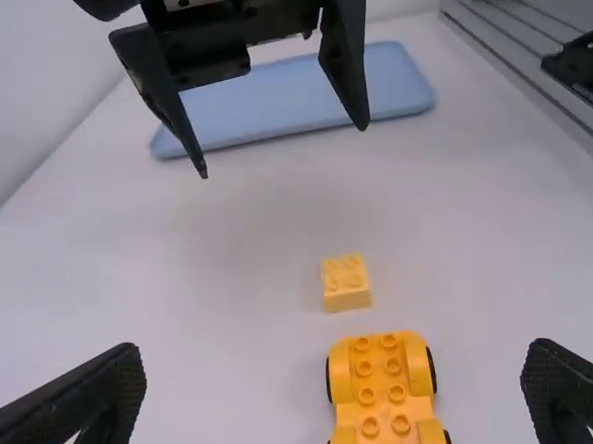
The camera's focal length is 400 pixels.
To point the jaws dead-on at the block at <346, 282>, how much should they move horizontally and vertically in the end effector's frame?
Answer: Right by 0.9 cm / down by 9.2 cm
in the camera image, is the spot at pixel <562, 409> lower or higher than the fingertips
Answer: Lower
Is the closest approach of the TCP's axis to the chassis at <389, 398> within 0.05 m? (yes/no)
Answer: No
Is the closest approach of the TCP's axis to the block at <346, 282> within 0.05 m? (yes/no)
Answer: No
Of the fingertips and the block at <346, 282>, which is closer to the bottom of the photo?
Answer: The fingertips
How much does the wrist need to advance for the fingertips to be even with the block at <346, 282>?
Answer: 16.4 cm
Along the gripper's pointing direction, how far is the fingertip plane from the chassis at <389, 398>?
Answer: 7.7 cm
